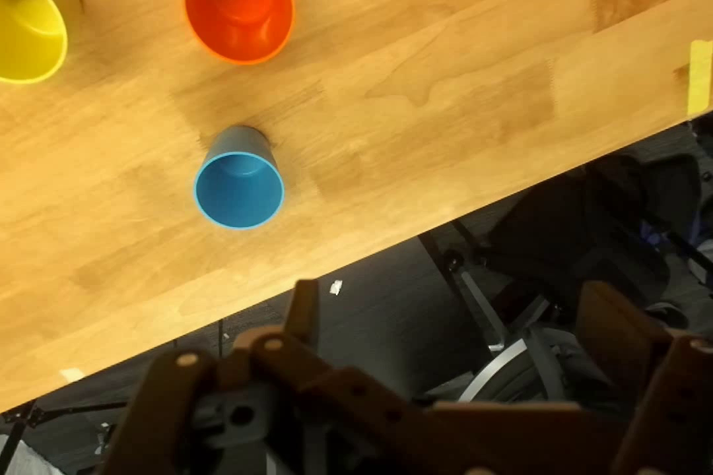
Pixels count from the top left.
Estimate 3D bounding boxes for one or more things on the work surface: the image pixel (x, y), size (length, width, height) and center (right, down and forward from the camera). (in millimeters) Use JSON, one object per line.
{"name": "blue cup", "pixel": [239, 184], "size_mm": [80, 75, 84], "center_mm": [-107, -62, 455]}

